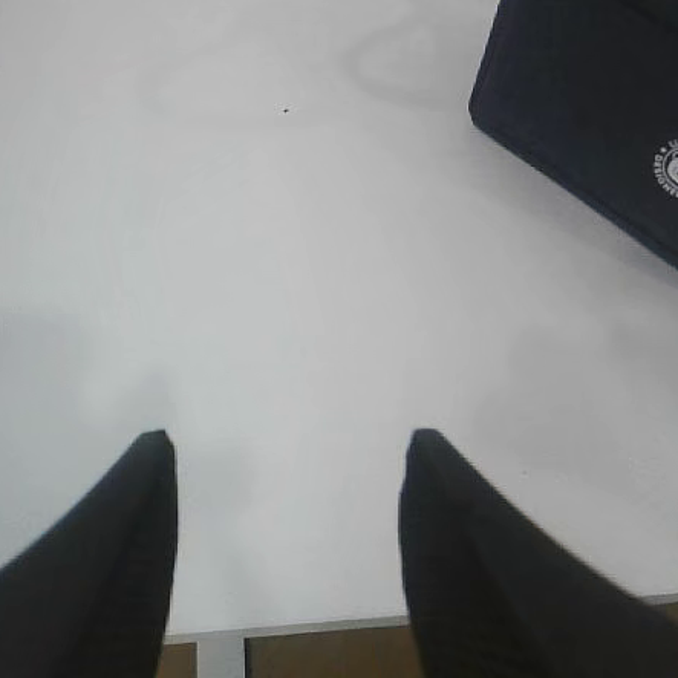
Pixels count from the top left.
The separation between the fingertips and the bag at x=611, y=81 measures 32 centimeters.
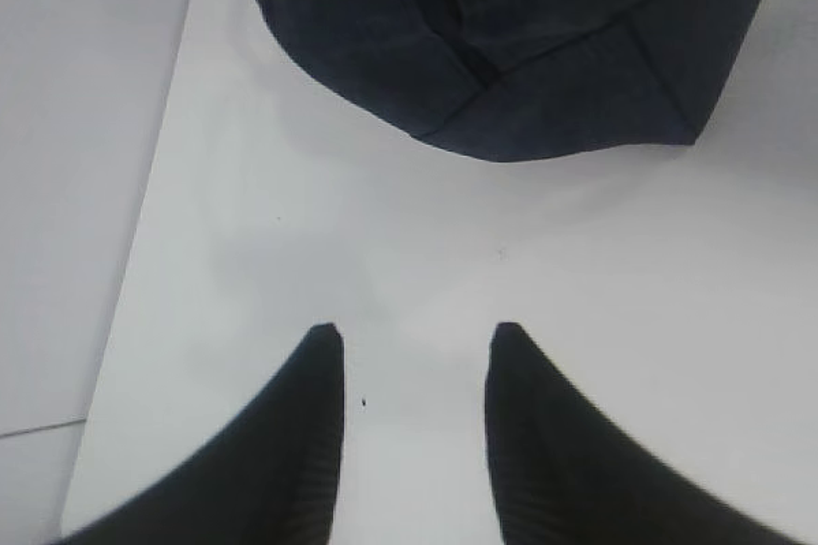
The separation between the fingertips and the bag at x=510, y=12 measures 10 centimeters.
